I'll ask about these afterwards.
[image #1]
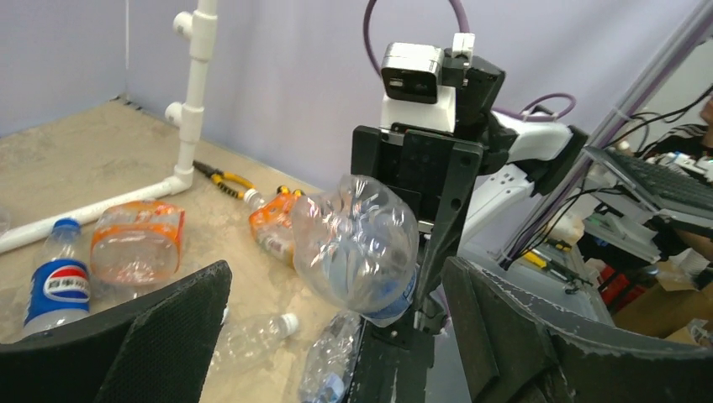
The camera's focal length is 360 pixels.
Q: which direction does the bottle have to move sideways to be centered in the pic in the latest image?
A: right
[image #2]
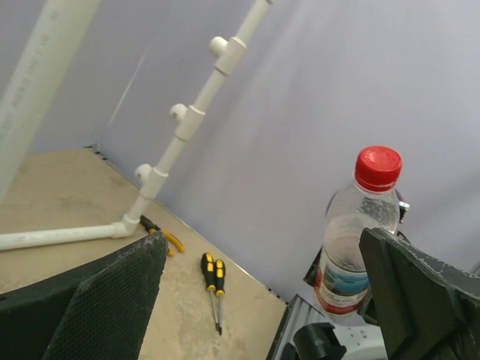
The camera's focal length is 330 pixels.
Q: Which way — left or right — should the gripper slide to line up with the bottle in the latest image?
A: right
